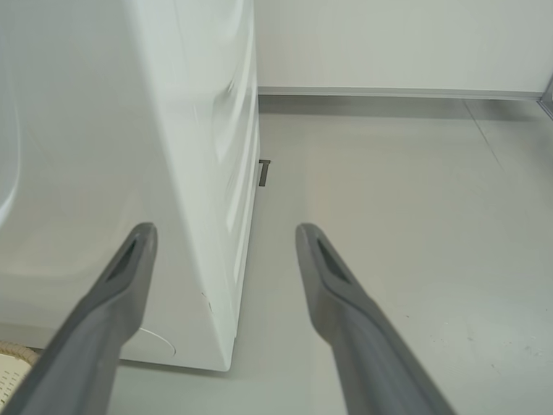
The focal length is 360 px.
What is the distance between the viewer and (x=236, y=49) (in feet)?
1.174

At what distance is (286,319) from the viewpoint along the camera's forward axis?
471 millimetres

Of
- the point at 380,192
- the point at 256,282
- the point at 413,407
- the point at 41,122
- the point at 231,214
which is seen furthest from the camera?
the point at 380,192

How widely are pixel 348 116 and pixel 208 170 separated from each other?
618mm

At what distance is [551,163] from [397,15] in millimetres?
385

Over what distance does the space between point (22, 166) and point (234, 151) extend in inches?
8.30

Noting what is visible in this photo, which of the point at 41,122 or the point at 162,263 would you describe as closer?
the point at 41,122

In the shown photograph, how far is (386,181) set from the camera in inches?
26.44

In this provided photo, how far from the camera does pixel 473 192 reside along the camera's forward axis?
0.658 metres

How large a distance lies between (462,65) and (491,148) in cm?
16.5

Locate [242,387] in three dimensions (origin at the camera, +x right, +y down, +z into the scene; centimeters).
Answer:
(-3.8, 20.4, 40.4)

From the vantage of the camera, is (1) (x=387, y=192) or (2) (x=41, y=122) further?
(1) (x=387, y=192)

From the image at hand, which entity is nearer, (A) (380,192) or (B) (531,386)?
(B) (531,386)

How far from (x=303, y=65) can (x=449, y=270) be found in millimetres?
452

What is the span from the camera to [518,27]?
0.661 metres

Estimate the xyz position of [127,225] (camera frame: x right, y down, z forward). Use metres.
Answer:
(-0.094, 0.012, 0.214)

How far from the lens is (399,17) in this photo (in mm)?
654

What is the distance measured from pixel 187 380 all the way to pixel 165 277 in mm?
210

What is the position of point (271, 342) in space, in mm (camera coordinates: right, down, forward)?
(-7, 167, 446)

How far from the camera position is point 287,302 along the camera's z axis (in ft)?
1.601

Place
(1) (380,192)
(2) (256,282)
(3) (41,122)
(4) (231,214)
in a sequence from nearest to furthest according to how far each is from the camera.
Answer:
(3) (41,122)
(4) (231,214)
(2) (256,282)
(1) (380,192)

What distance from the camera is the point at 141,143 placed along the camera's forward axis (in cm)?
16.8

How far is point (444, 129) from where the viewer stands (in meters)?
0.786
